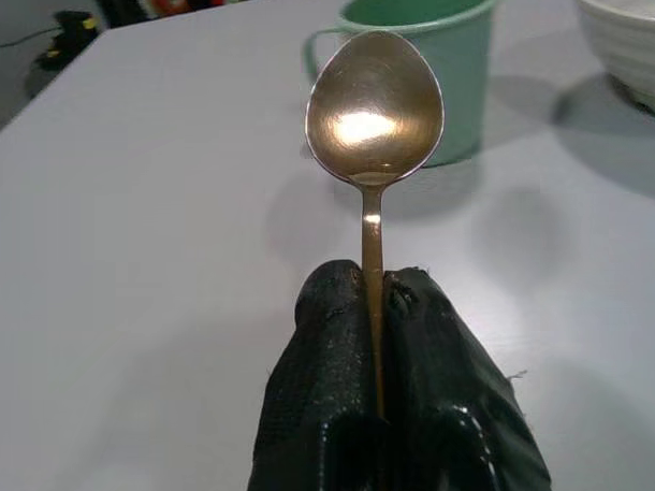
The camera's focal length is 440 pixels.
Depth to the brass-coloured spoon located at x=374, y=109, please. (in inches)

5.2in, roughly.

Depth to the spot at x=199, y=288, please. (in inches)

8.9in, roughly.

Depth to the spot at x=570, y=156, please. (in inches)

9.3in, roughly.

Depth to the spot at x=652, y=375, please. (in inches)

6.0in, roughly.

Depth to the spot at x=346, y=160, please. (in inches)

5.1in, roughly.

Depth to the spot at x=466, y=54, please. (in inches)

8.3in, roughly.

